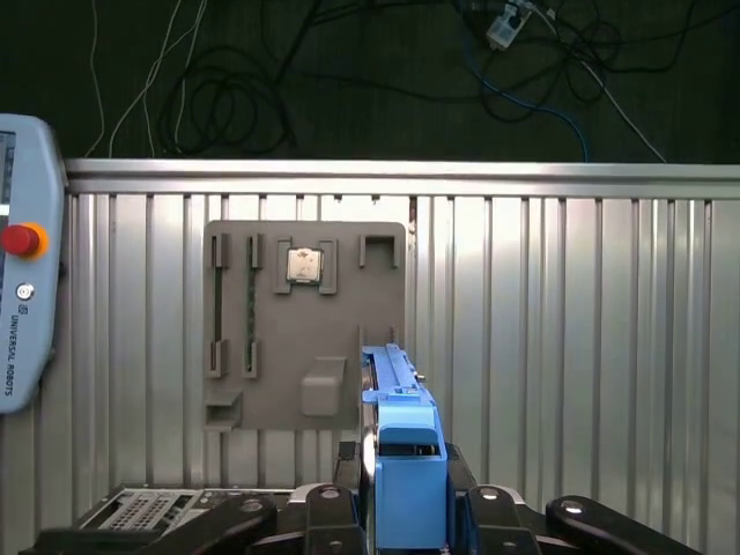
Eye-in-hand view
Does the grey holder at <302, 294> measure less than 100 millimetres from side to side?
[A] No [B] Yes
A
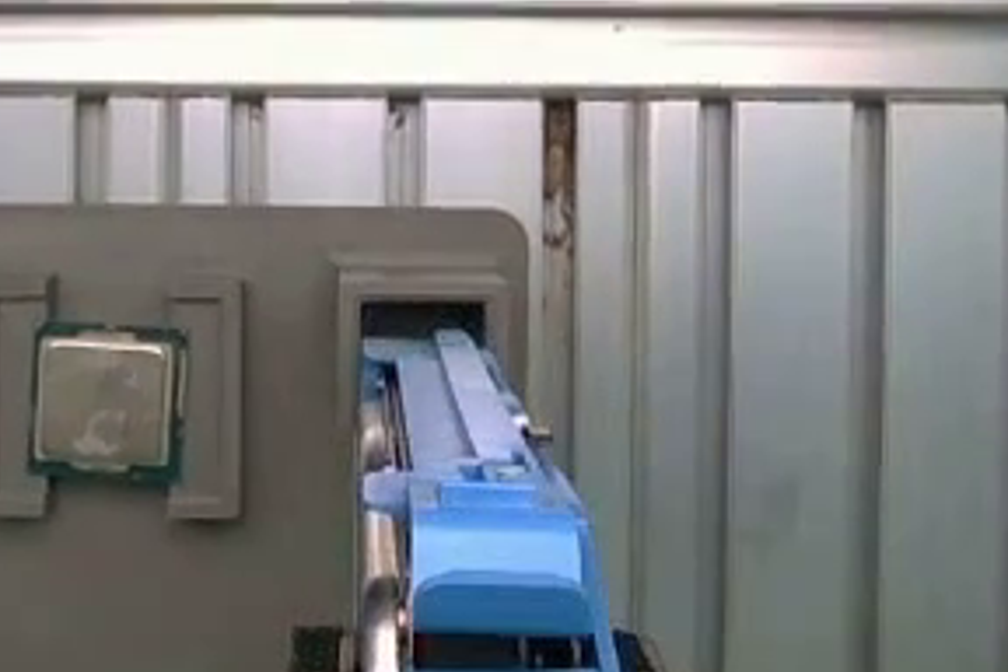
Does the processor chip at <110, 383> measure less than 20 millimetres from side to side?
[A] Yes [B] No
B
